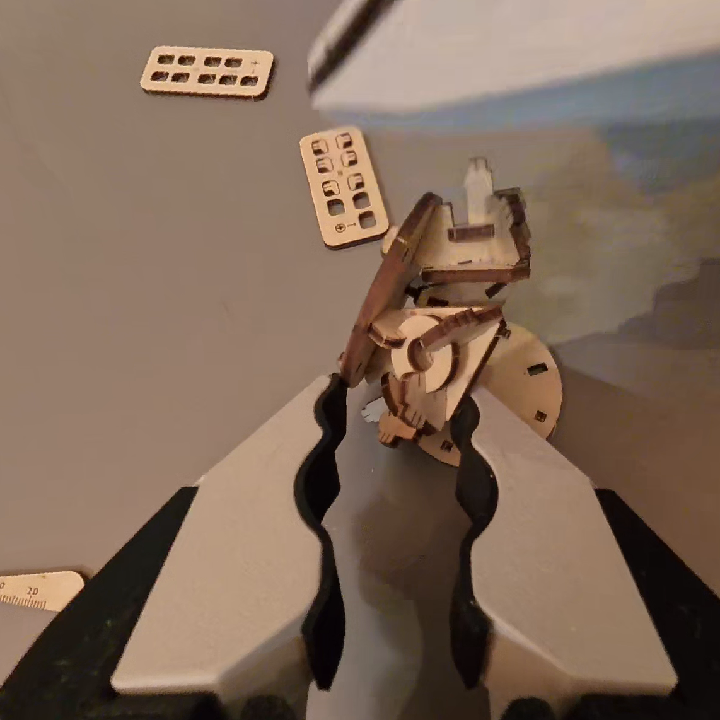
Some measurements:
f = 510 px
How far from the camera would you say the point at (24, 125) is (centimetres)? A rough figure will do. 25 centimetres
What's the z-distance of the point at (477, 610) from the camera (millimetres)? 66 millimetres
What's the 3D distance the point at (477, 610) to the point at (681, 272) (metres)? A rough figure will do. 0.16 metres
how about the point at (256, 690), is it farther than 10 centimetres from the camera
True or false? false
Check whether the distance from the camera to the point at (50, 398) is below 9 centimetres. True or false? false
